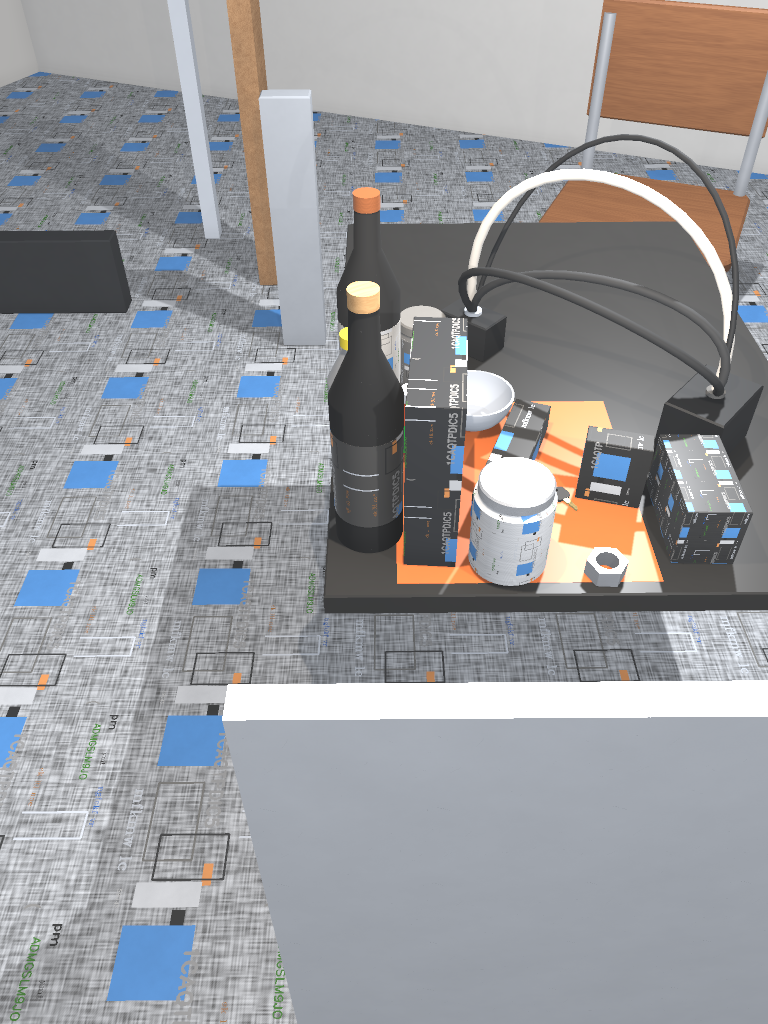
Q: Estimate the camera's range to the box at (434, 440).
A: 79.3 cm
B: 52.7 cm
C: 35.0 cm
A: A
Q: Estimate the camera's range to the bottle at (366, 432).
A: 156.5 cm
B: 81.2 cm
A: B
Q: Estimate the camera's range to the jar at (512, 520).
A: 128.4 cm
B: 82.1 cm
A: B
Q: Estimate the camera's range to the surface at (1, 798).
A: 98.6 cm
B: 139.0 cm
C: 195.8 cm
D: 70.0 cm
A: B
Q: Estimate the camera's range to the surface at (238, 417).
A: 415.6 cm
B: 216.1 cm
C: 799.3 cm
A: B
Q: Estimate the camera's range to the surface at (302, 132).
A: 200.7 cm
B: 134.8 cm
A: A
